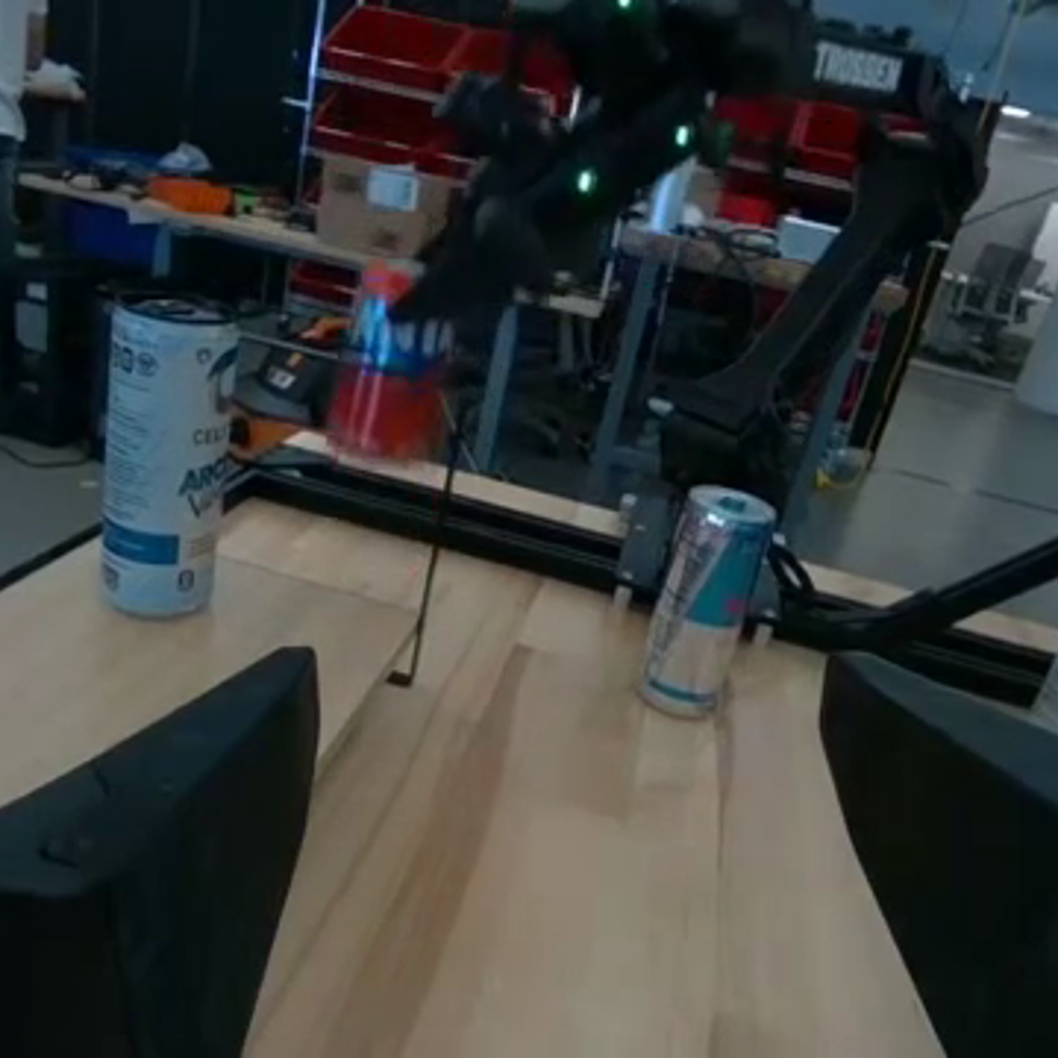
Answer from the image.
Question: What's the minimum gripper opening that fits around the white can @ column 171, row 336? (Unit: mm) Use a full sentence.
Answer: The span of the white can @ column 171, row 336 from edge to edge is 58 mm.

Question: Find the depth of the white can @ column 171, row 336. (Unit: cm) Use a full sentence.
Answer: The white can @ column 171, row 336 lies at roughly 43.3 cm from the camera.

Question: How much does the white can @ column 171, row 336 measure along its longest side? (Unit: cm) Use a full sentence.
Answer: The object referred to as the white can @ column 171, row 336 is roughly 15.7 cm long.

